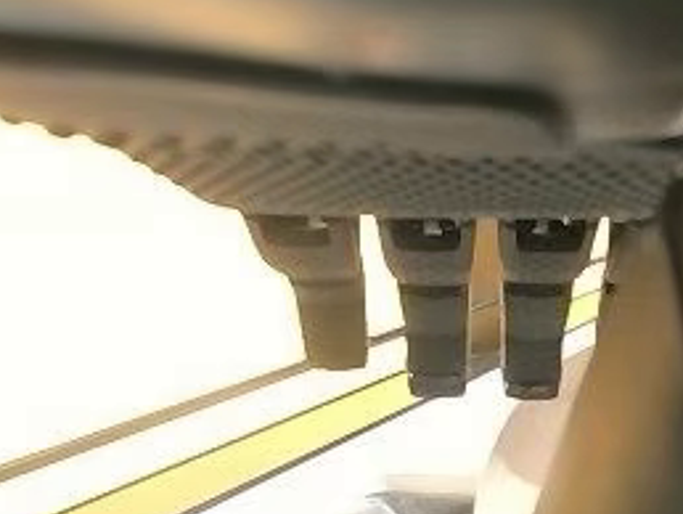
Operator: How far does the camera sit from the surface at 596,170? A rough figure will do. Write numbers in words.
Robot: sixty-six millimetres
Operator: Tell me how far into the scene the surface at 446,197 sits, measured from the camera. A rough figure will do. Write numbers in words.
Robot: seventy-nine millimetres
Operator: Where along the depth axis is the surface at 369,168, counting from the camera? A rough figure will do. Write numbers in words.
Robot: seventy-four millimetres
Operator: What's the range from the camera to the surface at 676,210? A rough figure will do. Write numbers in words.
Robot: sixty-two millimetres
